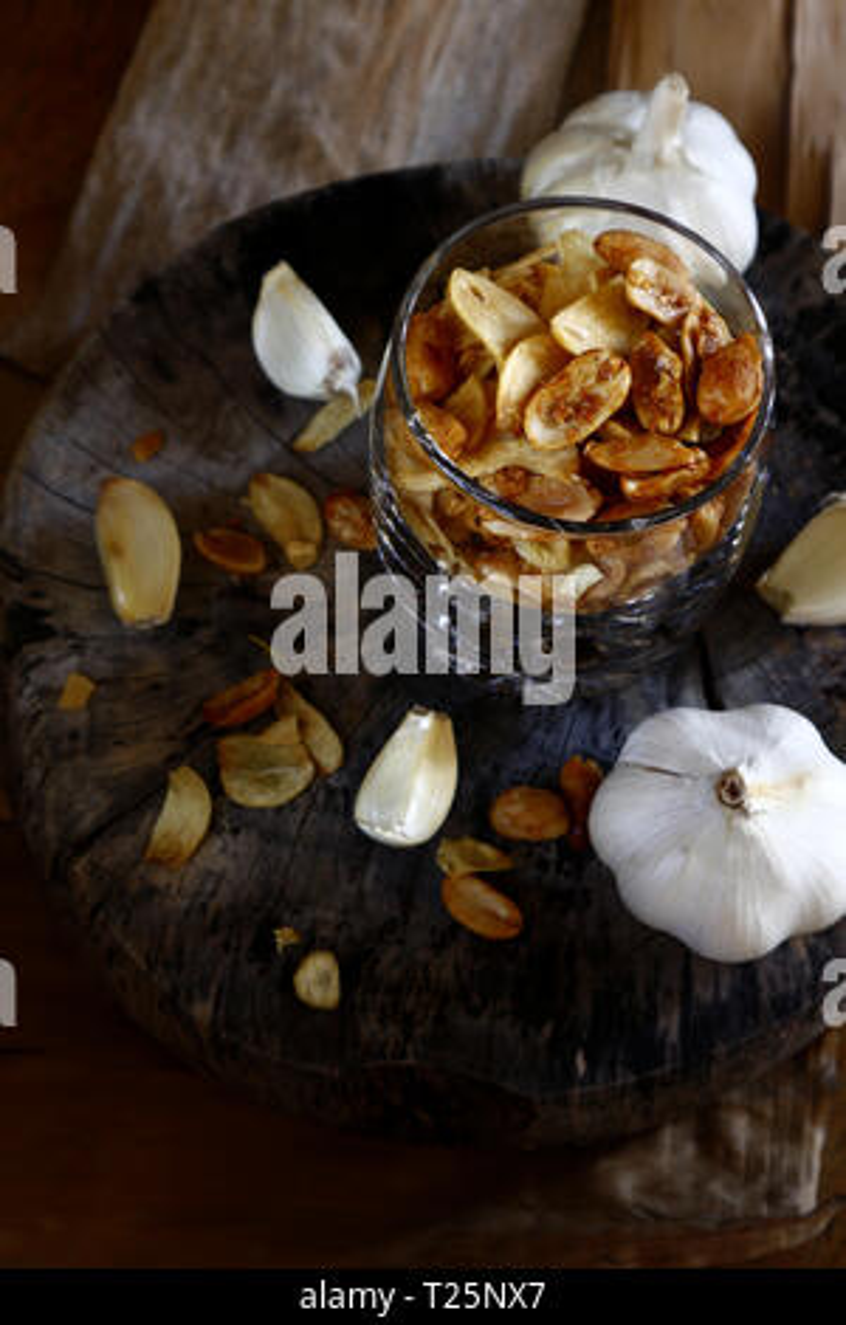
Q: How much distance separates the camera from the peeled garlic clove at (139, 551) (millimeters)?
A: Somewhere near 515 mm.
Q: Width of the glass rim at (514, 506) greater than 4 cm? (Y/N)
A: Y
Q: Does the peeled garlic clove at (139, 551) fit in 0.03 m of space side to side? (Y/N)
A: Y
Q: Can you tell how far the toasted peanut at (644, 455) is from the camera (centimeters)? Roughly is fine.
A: Its depth is about 45 cm.
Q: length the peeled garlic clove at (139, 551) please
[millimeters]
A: Around 31 mm, longest side.
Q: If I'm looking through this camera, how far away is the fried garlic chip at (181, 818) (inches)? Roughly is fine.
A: Approximately 19 in.
